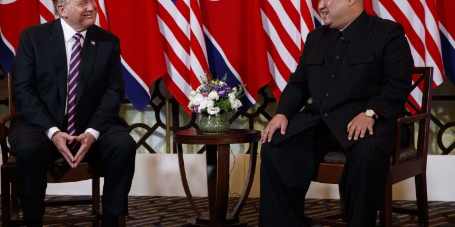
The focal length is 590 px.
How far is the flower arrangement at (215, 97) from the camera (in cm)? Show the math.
Edges: (190, 94), (244, 94)
Physical size ≈ 30.4 cm
Apparent size = 244 - 190 = 54 px
Depth = focal length × physical size / apparent size = 590 × 30.4 / 54 = 332.1 cm
